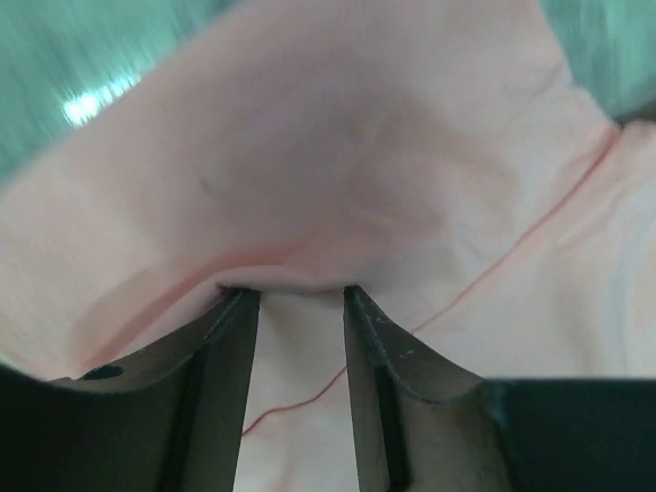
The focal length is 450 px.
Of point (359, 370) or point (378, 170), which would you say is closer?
point (359, 370)

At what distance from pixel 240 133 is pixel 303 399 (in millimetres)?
105

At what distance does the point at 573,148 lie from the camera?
5.83 inches

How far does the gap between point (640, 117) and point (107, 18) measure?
165 millimetres

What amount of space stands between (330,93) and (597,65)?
0.275 ft

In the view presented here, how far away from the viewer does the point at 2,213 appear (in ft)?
0.41

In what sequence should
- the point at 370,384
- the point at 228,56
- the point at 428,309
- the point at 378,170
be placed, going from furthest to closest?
the point at 428,309 → the point at 378,170 → the point at 228,56 → the point at 370,384

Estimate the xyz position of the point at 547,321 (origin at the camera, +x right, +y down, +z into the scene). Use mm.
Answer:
(86, 30, 177)

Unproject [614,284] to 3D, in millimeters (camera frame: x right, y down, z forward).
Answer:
(110, 15, 173)

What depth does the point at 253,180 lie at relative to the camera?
0.14m

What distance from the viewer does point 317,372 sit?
0.560 ft

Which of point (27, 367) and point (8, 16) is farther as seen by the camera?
point (27, 367)

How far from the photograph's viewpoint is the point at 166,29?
4.46 inches

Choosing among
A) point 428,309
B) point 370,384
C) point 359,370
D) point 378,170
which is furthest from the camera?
point 428,309

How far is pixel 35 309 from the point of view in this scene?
0.443 ft

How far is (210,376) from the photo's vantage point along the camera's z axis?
8.7 cm

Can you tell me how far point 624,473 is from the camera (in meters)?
0.03

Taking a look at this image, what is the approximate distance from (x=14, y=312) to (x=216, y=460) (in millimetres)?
85

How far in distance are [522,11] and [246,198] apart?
9.8 centimetres

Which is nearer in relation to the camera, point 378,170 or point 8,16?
point 8,16

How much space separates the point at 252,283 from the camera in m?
0.15

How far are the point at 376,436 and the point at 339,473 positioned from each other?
0.14 m

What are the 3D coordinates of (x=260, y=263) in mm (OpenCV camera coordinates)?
(-23, 6, 149)
